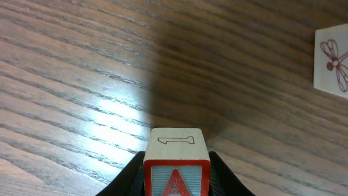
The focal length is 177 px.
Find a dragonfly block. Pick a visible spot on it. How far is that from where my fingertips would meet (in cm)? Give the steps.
Where the fingertips would meet: pixel (173, 160), depth ≈ 9.5 cm
Dragonfly block: pixel (333, 56), depth ≈ 8.1 cm
Ahead = object depth - fingertip depth = 8.1 - 9.5 = -1.4 cm
Right of the fingertips ≈ 7.4 cm
Down from the fingertips ≈ -5.3 cm
Total distance = sqrt(ahead^2 + right^2 + down^2) = sqrt((-1.4)^2 + 7.4^2 + (-5.3)^2) = 9.2 cm
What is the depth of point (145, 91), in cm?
9.9
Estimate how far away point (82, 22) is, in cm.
8.8
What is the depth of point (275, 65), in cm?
9.6
